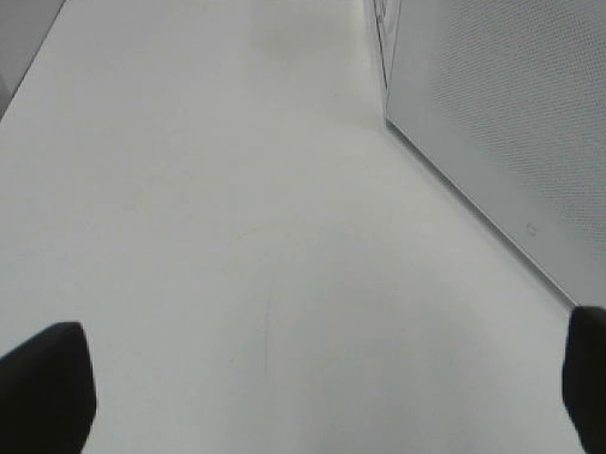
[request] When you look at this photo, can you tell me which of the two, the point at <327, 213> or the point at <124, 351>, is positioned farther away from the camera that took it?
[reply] the point at <327, 213>
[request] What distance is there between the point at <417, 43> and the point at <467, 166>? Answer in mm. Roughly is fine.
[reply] 102 mm
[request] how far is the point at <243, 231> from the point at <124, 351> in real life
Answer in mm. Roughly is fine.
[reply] 125 mm
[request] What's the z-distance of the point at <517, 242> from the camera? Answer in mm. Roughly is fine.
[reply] 447 mm
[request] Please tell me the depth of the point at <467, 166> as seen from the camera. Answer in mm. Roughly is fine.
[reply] 460 mm
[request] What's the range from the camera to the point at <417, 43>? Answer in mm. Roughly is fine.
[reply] 449 mm
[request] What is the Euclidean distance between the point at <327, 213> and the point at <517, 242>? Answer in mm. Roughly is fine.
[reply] 148 mm
